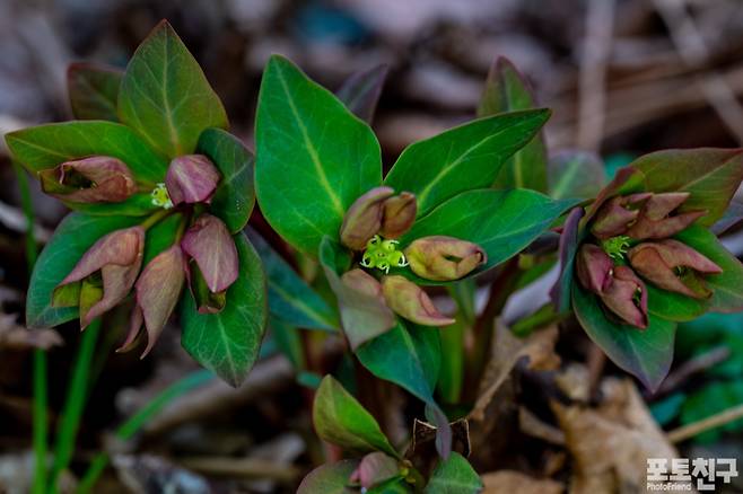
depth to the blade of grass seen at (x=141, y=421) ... 0.229 meters
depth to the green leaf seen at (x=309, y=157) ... 0.173 meters
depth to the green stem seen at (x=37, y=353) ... 0.223 meters
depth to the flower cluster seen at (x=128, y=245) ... 0.174 meters
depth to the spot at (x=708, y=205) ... 0.182 meters
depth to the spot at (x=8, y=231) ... 0.251 meters
